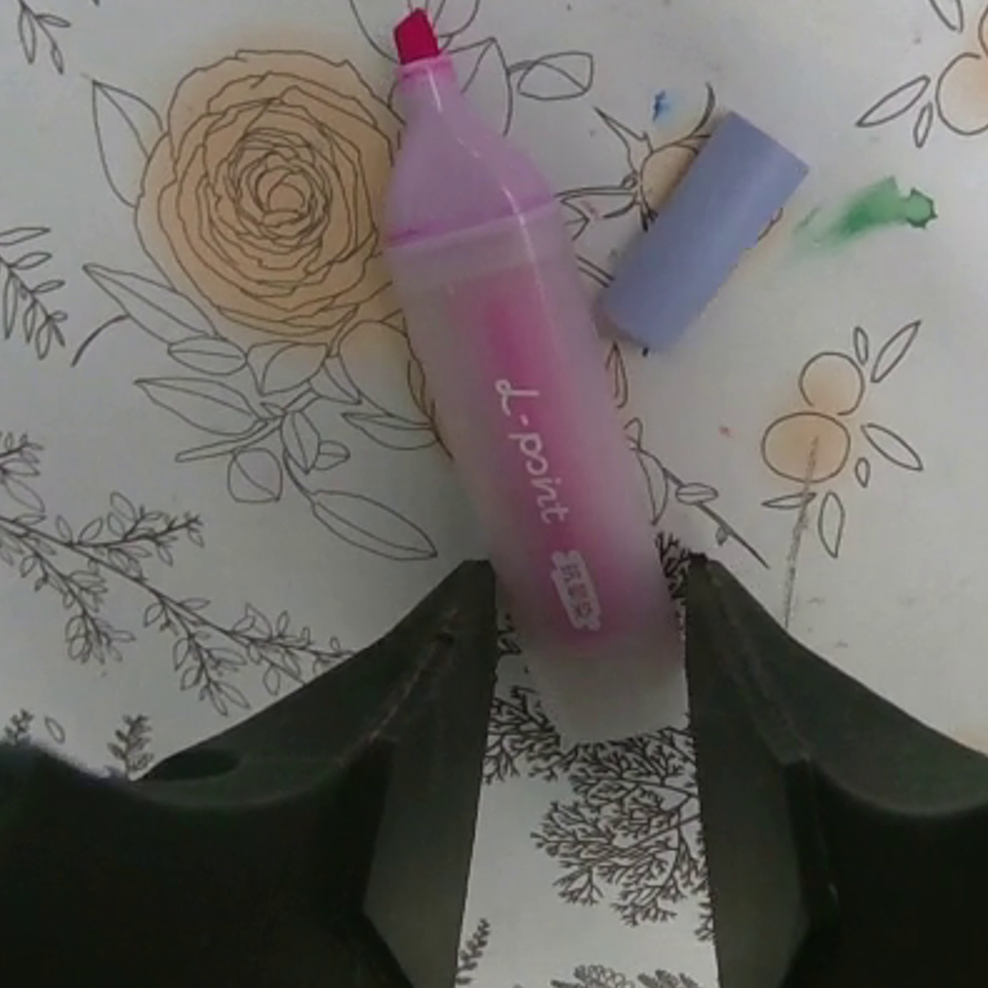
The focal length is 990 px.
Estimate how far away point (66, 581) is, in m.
0.16
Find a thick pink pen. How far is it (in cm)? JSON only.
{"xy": [506, 341], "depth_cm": 12.4}
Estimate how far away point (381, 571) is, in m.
0.15
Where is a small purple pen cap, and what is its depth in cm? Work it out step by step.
Position in the image: (739, 183)
Endpoints: (628, 336), (771, 137)
Size in pixels = √((771 - 628)² + (336 - 137)²) = 245 px
True size ≈ 3.2 cm
Distance from the camera = focal length · true size / size in pixels = 990 · 3.2 / 245 = 12.9 cm
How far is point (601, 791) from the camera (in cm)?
16.8
